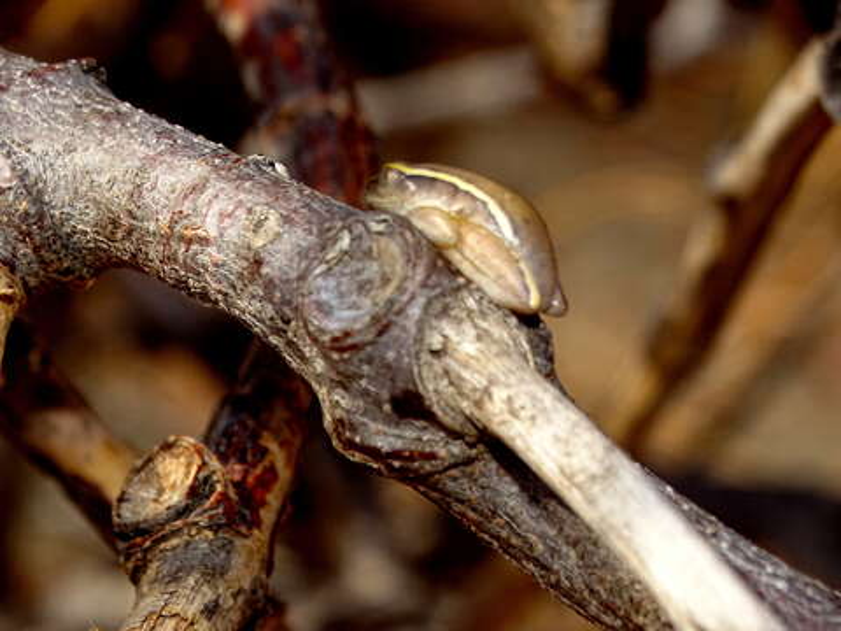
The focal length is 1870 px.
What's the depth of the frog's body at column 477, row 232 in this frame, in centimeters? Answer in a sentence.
The frog's body at column 477, row 232 lies at roughly 20.6 cm from the camera.
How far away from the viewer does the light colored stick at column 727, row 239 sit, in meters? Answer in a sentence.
The light colored stick at column 727, row 239 appears at a camera distance of 0.335 m.
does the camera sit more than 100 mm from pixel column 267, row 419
yes
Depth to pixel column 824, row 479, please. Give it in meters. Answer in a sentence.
The camera is separated from pixel column 824, row 479 by 0.448 m.
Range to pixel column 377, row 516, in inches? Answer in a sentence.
Relative to the camera, pixel column 377, row 516 sits at a depth of 16.3 in.
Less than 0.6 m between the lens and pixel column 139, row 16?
yes
